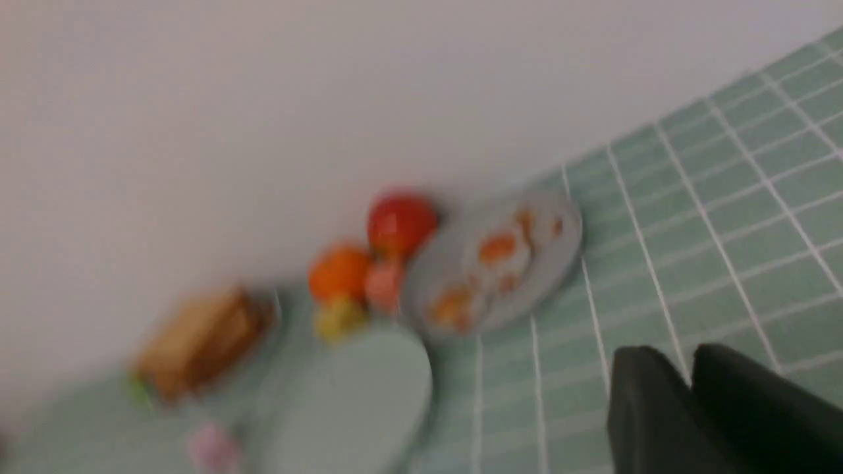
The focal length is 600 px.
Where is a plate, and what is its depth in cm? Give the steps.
Location: (435, 268)
Endpoints: (400, 309), (581, 226)
Size in the image = sqrt((581 - 400)^2 + (309 - 226)^2) = 199 px
True size ≈ 17.7 cm
Depth = focal length * true size / size in the image = 600 * 17.7 / 199 = 53.4 cm
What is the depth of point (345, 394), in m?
0.520
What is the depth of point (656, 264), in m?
0.438
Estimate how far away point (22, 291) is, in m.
0.800
